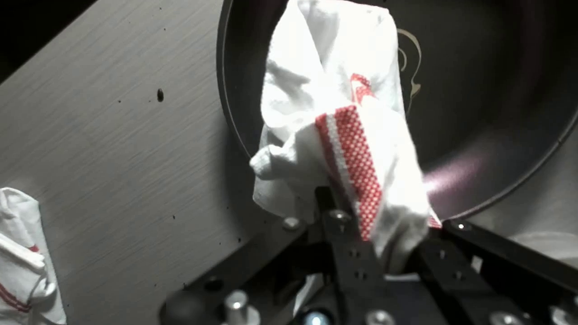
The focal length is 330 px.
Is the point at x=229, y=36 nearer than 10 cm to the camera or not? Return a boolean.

false

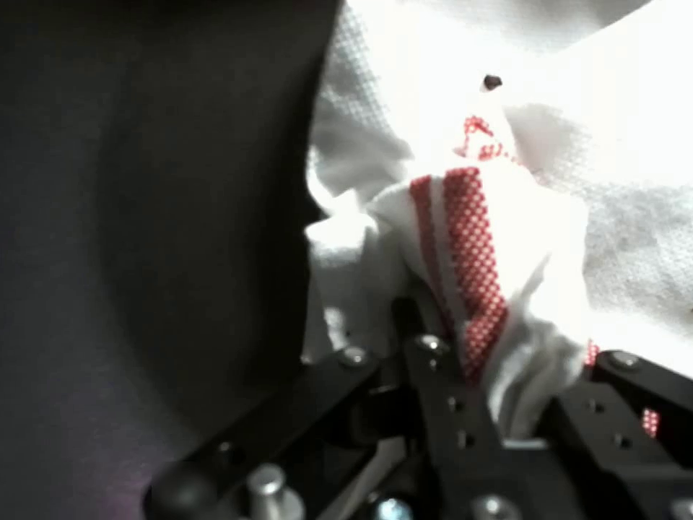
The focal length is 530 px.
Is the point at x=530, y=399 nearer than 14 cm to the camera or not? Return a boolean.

true

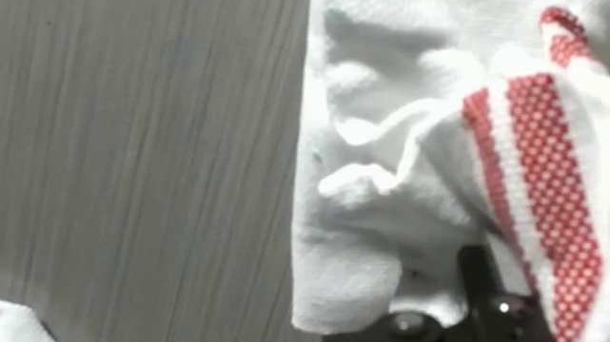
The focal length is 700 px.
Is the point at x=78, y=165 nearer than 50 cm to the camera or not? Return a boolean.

true

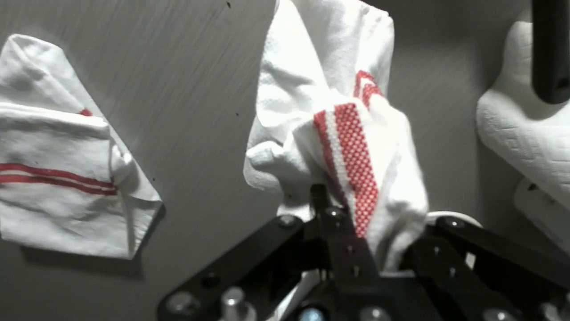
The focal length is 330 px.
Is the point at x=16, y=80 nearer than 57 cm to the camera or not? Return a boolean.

true

